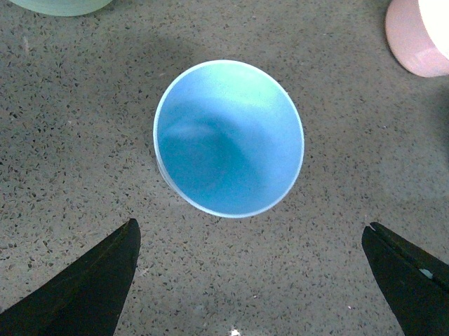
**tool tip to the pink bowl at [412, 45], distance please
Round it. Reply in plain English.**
Distance is 0.29 metres.

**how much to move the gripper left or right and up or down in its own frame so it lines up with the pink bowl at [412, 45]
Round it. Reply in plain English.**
Move 0.18 metres right and 0.04 metres up.

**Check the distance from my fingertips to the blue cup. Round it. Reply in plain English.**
0.11 metres in a straight line.

